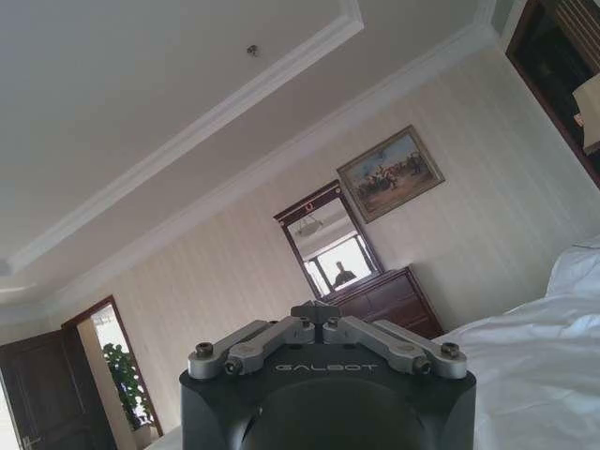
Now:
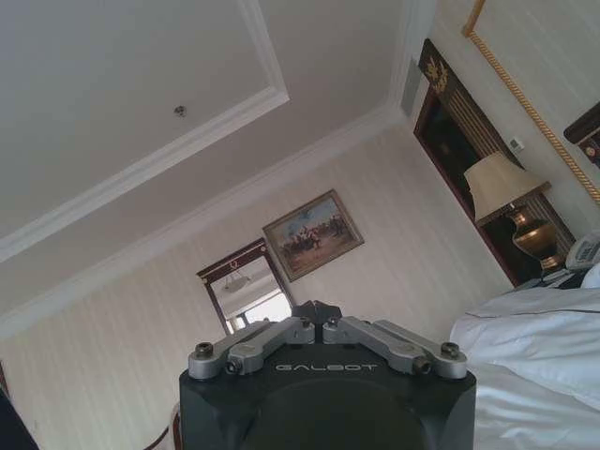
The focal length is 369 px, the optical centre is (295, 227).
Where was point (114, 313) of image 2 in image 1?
[201, 255]
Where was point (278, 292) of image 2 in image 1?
[354, 234]
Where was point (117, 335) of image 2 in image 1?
[205, 274]
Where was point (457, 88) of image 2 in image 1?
out of view
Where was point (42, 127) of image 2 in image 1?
[129, 79]
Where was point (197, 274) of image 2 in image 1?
[274, 217]
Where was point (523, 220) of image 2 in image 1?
out of view
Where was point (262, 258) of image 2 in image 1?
[338, 199]
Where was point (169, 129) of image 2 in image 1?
[242, 72]
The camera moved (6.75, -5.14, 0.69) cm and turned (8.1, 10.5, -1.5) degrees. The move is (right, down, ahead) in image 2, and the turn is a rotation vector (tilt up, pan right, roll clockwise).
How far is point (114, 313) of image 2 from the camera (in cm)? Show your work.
Same point in image 1: (201, 255)
Lens distortion: small
Corrected for the turn = (201, 255) rotated by (-8.1, -10.5, 1.5) degrees = (120, 309)
Disparity in x = 120 - 114 = 6 px, too small to triangulate
Depth by eye: about 367.2 cm
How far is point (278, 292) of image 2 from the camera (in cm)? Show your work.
Same point in image 1: (354, 234)
Lens distortion: small
Corrected for the turn = (354, 234) rotated by (-8.1, -10.5, 1.5) degrees = (285, 287)
Disparity in x = 285 - 278 = 7 px, too small to triangulate
Depth by eye: about 343.7 cm
